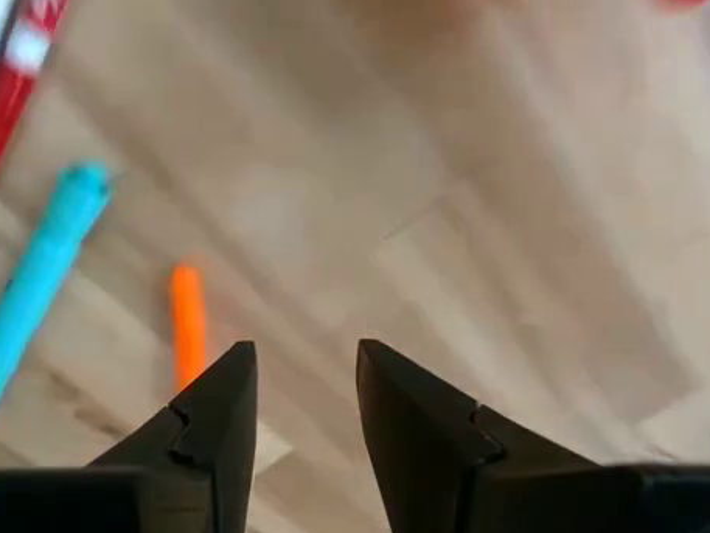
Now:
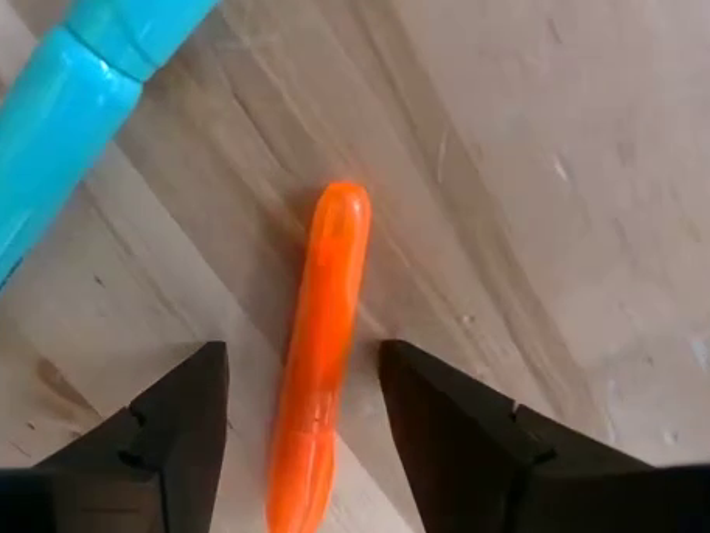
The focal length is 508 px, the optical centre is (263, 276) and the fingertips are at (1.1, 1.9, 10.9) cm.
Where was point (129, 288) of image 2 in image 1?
[95, 327]
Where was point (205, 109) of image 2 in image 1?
[111, 242]
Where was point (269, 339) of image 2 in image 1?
[169, 343]
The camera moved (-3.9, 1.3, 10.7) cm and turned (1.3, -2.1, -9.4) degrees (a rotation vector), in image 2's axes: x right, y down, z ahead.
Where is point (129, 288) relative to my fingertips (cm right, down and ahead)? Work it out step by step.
In image 1: (95, 327)
Lens distortion: small
Without the rotation = (95, 327) rotated by (-1.3, 2.1, 9.4) degrees = (108, 312)
Shift in y = 312 - 288 = 24 px
Pixels from centre = 312 - 276 = 36 px
Depth = (focal length * move down - pixels from centre * move ahead) / shift = (508 * 1.3 - 36 * 10.7) / 24 = (660.4 - 385.2) / 24 = 275.2 / 24 = 11.5 cm
Right of the camera = (x - centre x) * depth / focal length = (129 - 263) * 11.5 / 508 = -3.0 cm
Down from the camera = (y - centre y) * depth / focal length = (288 - 276) * 11.5 / 508 = 0.3 cm
From the fingertips = (right, down, depth) - fingertips = (-3.0, 0.3, 11.5) - (1.1, 1.9, 10.9) = (-4.1, -1.6, 0.6) cm
Would closing now pinch that exact spot? maybe
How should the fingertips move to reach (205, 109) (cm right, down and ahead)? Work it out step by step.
In image 1: (111, 242)
Lens distortion: small
Without the rotation = (111, 242) rotated by (-1.3, 2.1, 9.4) degrees = (138, 231)
Shift in y = 231 - 109 = 122 px
Pixels from centre = 231 - 276 = -45 px
Depth = (focal length * move down - pixels from centre * move ahead) / shift = (508 * 1.3 - (-45) * 10.7) / 122 = (660.4 - (-481.5)) / 122 = 1141.9 / 122 = 9.4 cm
Right of the camera = (x - centre x) * depth / focal length = (205 - 263) * 9.4 / 508 = -1.1 cm
Down from the camera = (y - centre y) * depth / focal length = (109 - 276) * 9.4 / 508 = -3.1 cm
From the fingertips = (right, down, depth) - fingertips = (-1.1, -3.1, 9.4) - (1.1, 1.9, 10.9) = (-2.2, -5.0, -1.5) cm
Would closing now pinch that exact spot? no
